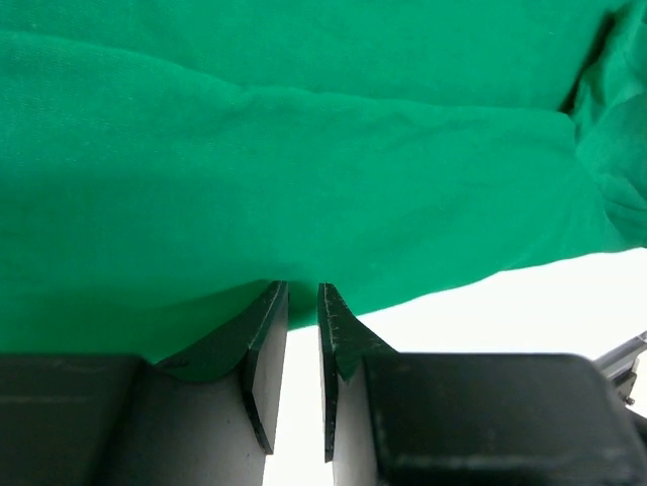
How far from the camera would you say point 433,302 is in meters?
0.223

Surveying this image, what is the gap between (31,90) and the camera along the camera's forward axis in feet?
0.315

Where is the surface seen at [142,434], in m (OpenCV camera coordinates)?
(-0.017, 0.018, 0.038)

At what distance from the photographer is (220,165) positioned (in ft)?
0.429

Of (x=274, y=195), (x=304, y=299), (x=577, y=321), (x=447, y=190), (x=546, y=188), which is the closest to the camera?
(x=274, y=195)

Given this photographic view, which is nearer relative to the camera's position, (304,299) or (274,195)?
(274,195)

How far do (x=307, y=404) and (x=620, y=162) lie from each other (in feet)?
0.955

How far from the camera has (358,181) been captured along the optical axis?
0.165 m

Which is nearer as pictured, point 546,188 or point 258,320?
point 258,320

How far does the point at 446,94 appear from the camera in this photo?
18.0cm

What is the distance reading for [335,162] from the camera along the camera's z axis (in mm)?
156

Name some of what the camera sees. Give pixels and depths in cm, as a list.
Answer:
- green cloth (303, 152): 14.7 cm

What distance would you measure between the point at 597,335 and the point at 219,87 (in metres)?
0.446

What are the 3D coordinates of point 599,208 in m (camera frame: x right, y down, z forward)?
(0.215, -0.029, 0.297)

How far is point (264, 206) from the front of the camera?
0.145 metres

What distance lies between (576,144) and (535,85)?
6.0 centimetres

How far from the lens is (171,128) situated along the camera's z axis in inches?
4.62

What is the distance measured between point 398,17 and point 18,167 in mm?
138
